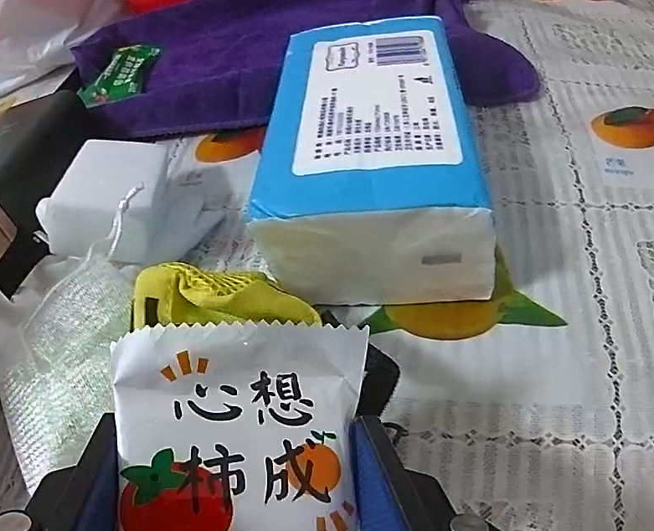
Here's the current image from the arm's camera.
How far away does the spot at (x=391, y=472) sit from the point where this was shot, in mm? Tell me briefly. About 92 mm from the camera.
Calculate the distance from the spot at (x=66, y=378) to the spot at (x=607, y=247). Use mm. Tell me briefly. About 237 mm, straight-line.
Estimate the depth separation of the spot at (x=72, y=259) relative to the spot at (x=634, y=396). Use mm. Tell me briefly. Around 66 mm deeper.
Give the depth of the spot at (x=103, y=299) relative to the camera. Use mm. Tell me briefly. Around 195 mm.
